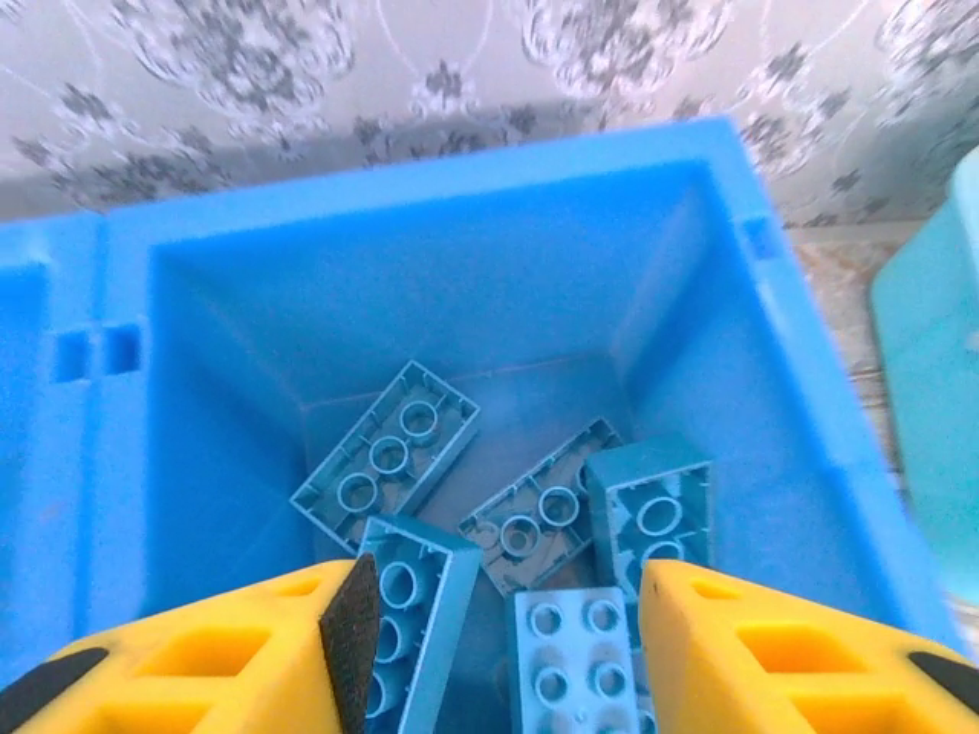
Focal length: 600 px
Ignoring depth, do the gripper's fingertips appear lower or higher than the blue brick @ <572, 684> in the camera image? Higher
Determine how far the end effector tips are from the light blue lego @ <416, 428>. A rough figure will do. 124 millimeters
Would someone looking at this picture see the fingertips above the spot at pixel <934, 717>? Yes
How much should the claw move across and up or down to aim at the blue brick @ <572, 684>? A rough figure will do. 18 millimeters right / 73 millimeters down
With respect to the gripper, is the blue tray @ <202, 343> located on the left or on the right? Left
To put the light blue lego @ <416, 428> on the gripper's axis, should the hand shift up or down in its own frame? Down
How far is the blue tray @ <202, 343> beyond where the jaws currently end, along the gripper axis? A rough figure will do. 66 millimeters
